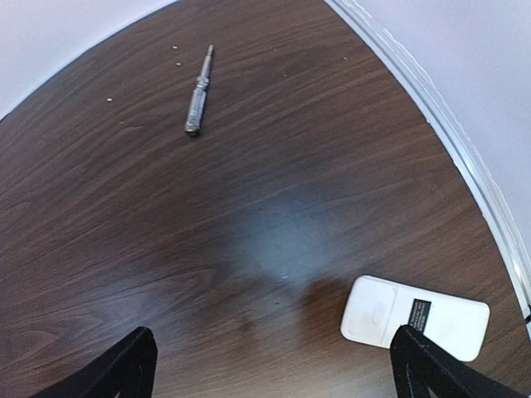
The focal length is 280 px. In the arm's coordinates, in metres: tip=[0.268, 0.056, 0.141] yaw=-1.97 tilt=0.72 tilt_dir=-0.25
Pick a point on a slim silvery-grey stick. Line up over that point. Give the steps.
Slim silvery-grey stick: pixel (192, 128)
Going straight down, the gripper lands at: (297, 310)
Error right in the picture ≈ -0.097 m
Error up in the picture ≈ 0.177 m
Picture right, in the arm's axes = (cos(yaw), sin(yaw)) = (cos(-1.97), sin(-1.97)) = (-0.389, -0.921)
Picture up, in the arm's axes = (-sin(yaw), cos(yaw)) = (0.921, -0.389)
Move = error right * picture right + error up * picture up = -0.097 * (-0.389, -0.921) + 0.177 * (0.921, -0.389) = (0.201, 0.020) m
Target = tip + move = (0.268, 0.056) + (0.201, 0.020) = (0.469, 0.076) m
Distance to move = sqrt(0.201^2 + 0.020^2) = 0.202 m
Lined up before moving (within 0.02 m)? 0.202 >= 0.02, so no
